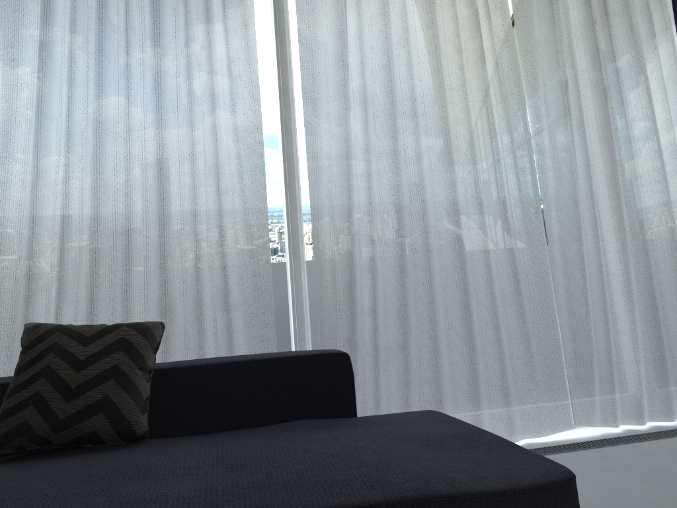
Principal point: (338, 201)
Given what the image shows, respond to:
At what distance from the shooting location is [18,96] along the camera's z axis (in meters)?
2.47

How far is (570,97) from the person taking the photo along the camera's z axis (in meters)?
2.96

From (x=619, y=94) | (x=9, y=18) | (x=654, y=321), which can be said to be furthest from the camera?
(x=619, y=94)

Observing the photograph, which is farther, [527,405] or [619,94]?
[619,94]

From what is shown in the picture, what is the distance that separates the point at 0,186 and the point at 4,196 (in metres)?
0.04

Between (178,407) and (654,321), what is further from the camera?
(654,321)

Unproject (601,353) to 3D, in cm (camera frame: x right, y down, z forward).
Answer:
(122, 70, 271)

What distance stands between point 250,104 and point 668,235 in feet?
6.94

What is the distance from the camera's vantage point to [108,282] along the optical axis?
2.41 m

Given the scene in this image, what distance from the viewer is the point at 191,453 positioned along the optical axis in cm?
132

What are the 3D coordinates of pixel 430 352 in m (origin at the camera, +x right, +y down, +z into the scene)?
(0.40, 0.65, 2.54)

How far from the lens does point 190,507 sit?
39.9 inches

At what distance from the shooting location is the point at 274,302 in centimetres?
261

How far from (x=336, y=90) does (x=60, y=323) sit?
1523mm

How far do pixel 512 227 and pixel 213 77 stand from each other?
60.6 inches

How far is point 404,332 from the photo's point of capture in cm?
251

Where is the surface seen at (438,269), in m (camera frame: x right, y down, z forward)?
(0.45, 0.31, 2.66)

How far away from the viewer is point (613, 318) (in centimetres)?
278

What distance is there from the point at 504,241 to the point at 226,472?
1843 mm

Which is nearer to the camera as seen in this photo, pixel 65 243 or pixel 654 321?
pixel 65 243

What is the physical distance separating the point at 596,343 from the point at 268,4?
2.26 m

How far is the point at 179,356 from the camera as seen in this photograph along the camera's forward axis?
7.88 ft

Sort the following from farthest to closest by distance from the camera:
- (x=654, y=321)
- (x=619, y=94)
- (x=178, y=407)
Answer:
(x=619, y=94) > (x=654, y=321) > (x=178, y=407)
